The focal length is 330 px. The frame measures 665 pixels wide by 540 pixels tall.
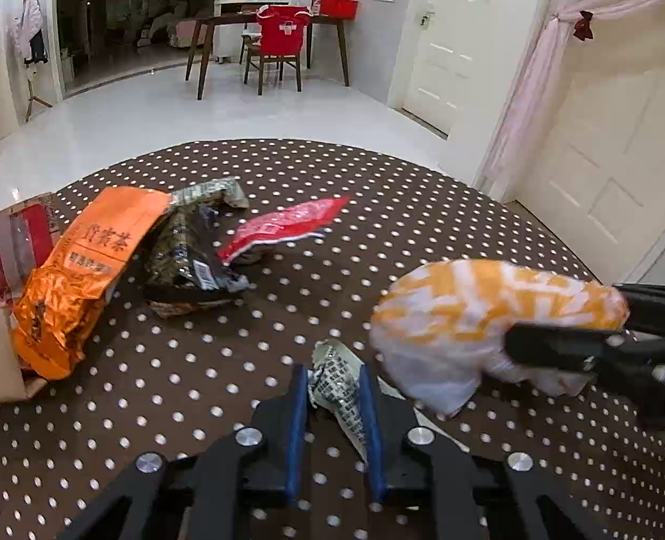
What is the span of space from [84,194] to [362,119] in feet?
7.71

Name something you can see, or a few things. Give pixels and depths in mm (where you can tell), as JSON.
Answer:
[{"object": "dotted table", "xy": [63, 468]}, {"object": "grey wrapper", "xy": [337, 381], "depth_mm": 115}]

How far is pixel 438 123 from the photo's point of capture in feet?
7.54

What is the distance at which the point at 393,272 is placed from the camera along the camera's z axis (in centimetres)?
16.7

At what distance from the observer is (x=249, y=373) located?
0.12m

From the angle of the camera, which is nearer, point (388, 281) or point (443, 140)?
point (388, 281)

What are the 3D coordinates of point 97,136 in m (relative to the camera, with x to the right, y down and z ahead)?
(-1.642, -0.971, 1.735)

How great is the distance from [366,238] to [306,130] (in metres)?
1.99

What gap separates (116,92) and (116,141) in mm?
1515

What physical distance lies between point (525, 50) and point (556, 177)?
28.82 inches

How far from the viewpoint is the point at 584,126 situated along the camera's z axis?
1199 millimetres

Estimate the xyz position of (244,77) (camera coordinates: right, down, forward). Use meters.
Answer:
(-0.806, -1.809, 2.607)

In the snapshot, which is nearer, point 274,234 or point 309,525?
point 309,525

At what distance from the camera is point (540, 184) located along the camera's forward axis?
157.4 centimetres

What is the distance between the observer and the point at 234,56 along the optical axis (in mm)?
3211

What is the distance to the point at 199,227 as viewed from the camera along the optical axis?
0.502 ft

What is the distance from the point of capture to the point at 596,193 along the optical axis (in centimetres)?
127.7

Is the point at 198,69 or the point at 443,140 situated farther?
the point at 198,69
